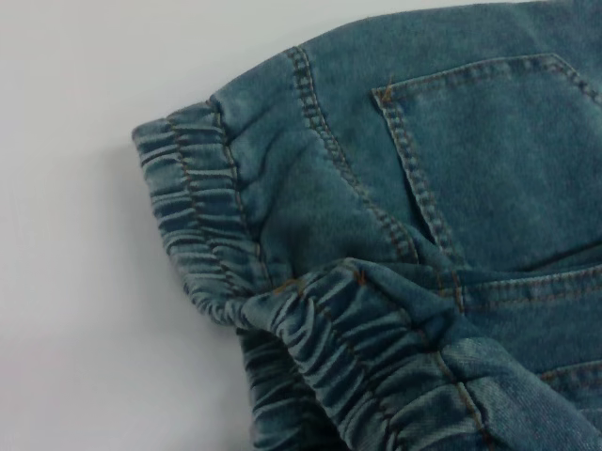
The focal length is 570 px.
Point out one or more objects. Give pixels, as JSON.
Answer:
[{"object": "gathered band", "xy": [188, 215]}]

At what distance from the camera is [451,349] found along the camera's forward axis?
21.2 cm

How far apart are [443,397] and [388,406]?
20 mm

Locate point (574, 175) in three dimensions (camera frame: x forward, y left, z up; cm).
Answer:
(29.6, -14.3, 2.7)

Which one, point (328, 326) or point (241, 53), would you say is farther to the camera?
point (241, 53)

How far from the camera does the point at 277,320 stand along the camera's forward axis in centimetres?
22.0

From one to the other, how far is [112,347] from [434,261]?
0.145 meters

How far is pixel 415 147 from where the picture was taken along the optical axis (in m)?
0.295

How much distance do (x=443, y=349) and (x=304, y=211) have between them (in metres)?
0.089

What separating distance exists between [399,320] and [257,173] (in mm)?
104

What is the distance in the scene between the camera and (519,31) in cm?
33.1

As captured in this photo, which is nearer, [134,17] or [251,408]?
[251,408]

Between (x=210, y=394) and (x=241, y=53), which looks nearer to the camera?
(x=210, y=394)

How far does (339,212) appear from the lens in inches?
10.15

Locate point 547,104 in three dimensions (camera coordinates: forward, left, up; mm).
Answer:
(313, -137, 67)

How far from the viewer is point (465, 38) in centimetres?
32.4

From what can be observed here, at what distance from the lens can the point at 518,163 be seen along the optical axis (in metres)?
0.297

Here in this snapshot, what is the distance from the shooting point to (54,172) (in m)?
0.285
